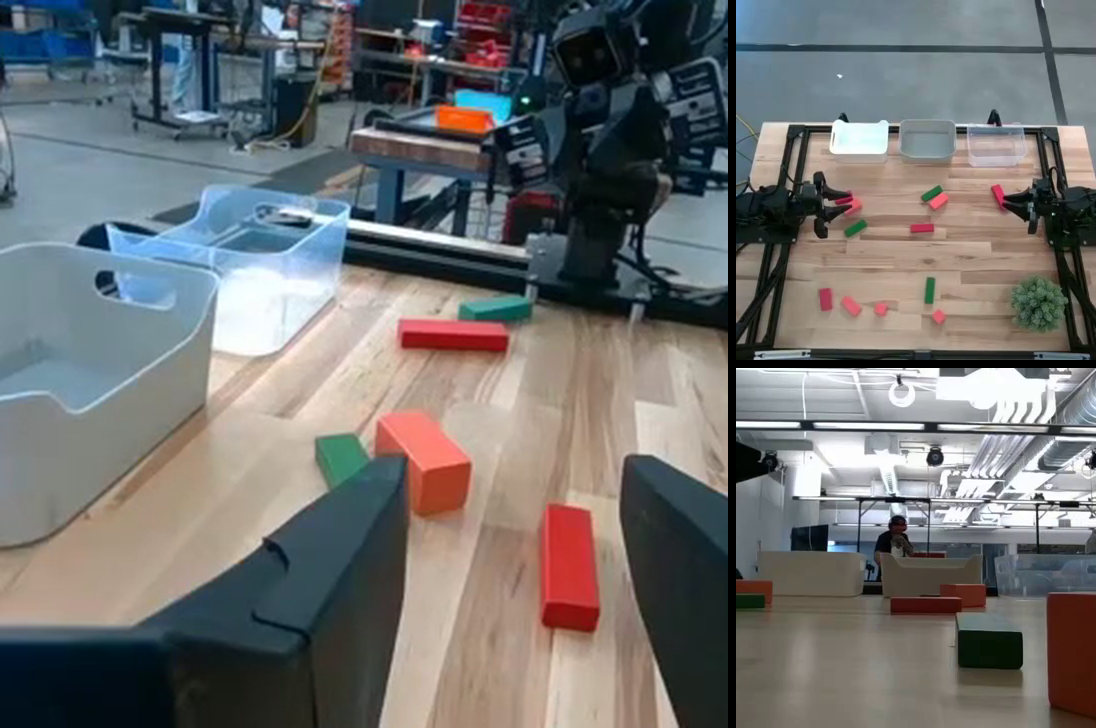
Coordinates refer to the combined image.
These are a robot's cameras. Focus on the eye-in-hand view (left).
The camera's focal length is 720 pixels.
In the end effector frame, the vertical misalignment between the approach axis and the red bar near (568,564) is 148 mm down.
Relative to the jaws, the side-to-side position of the red bar near (568,564) is 40 mm right.
Projected onto the approach axis, the distance from the fingertips to the red bar near (568,564) comes to 189 mm.
